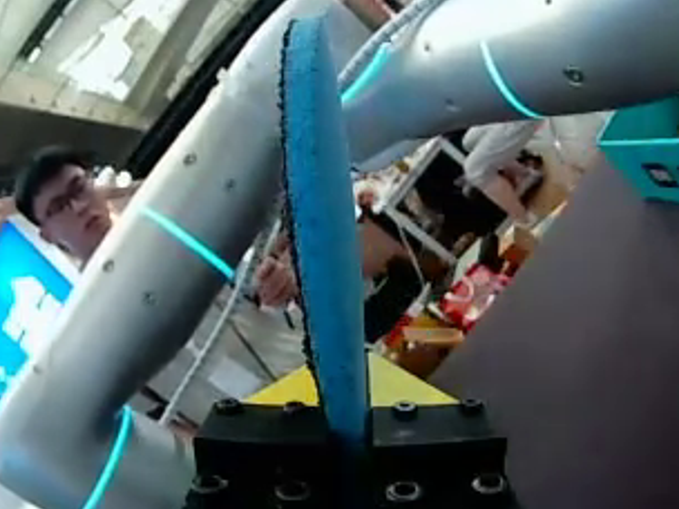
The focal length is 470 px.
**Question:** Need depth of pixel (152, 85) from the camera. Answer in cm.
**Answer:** Approximately 633.6 cm

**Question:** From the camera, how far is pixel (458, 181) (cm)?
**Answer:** Approximately 267.7 cm

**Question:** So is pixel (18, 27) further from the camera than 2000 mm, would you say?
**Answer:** Yes

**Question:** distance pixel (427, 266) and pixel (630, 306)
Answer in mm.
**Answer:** Approximately 2146 mm

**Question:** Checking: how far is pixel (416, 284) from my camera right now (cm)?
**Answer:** Approximately 260.4 cm

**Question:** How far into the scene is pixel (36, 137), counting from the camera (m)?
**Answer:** Approximately 5.198 m

